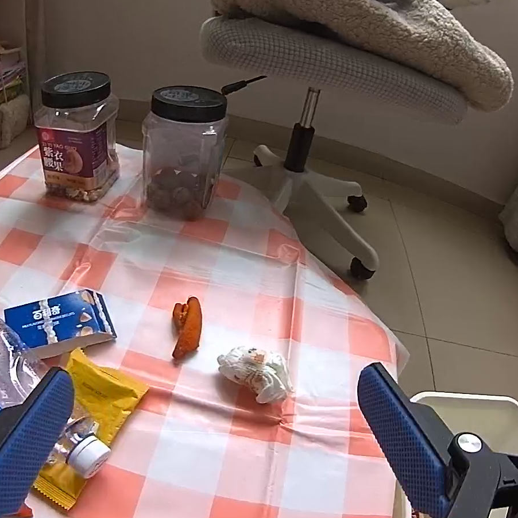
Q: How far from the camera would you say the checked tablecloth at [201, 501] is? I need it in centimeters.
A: 23.6cm
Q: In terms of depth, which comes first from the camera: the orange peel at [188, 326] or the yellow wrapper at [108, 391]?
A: the yellow wrapper
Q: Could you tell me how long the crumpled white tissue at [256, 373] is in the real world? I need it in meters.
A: 0.068m
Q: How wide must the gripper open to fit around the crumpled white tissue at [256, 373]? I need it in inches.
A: 1.5in
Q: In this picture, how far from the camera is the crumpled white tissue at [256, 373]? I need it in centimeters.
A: 28.8cm
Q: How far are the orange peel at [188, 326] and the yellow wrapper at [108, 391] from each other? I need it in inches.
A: 3.8in
